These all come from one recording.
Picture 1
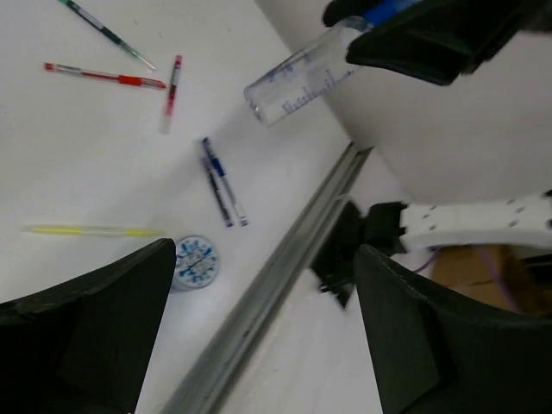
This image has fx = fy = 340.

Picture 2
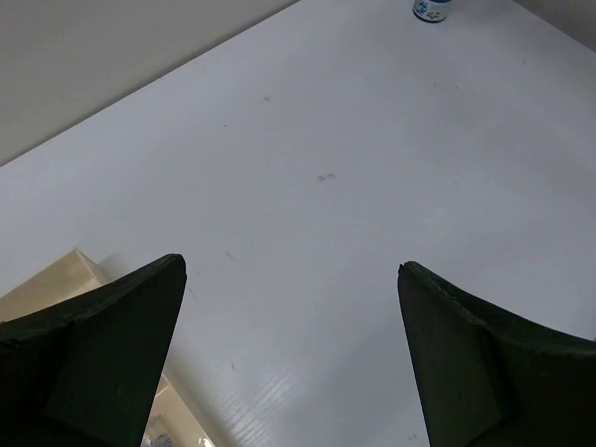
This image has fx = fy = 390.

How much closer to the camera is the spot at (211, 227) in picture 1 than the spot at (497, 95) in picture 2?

5.7 inches.

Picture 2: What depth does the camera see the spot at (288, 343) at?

About 18.2 inches.

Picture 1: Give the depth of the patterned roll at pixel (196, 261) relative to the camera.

About 15.4 inches.

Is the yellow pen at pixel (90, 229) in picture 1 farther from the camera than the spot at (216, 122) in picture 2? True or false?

False.

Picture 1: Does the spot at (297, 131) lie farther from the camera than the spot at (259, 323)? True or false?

True.

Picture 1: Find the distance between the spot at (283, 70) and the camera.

About 8.6 inches.

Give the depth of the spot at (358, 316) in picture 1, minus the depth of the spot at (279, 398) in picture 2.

8.4 inches.

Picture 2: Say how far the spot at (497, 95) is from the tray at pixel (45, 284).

About 27.6 inches.

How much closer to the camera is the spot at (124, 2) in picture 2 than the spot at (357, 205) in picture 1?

8.3 inches.

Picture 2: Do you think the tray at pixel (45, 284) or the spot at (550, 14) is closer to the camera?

The tray at pixel (45, 284).

